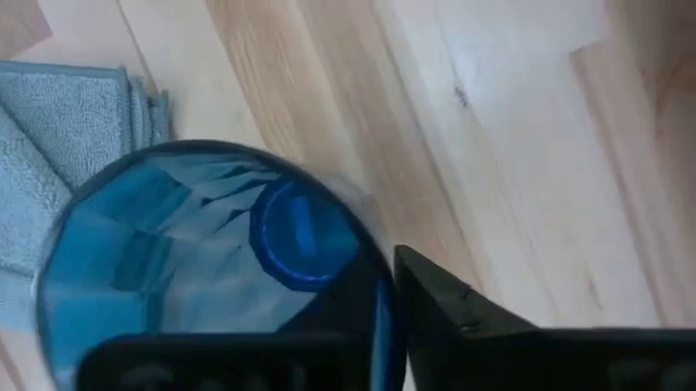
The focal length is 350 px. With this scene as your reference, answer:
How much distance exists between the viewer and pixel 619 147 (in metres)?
0.158

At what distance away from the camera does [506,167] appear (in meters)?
0.166

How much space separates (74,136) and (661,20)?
28.1 centimetres

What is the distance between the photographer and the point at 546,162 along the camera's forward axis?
0.163 meters

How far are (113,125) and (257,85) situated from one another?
0.076 m

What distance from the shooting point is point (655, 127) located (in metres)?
0.155

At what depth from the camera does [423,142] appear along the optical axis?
0.170m

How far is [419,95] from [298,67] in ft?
0.198

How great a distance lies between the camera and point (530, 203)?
16.6 cm

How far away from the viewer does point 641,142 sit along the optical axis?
15.6 centimetres

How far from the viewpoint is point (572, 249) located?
0.166m

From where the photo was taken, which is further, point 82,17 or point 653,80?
point 82,17

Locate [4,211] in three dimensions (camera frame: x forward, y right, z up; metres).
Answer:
(0.187, -0.184, -0.007)

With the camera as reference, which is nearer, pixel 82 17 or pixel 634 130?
pixel 634 130

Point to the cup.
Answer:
(207, 266)

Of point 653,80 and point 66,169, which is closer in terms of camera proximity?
point 653,80

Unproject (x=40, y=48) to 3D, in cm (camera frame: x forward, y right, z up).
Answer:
(18.9, -16.6, 8.1)

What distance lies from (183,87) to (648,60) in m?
0.218
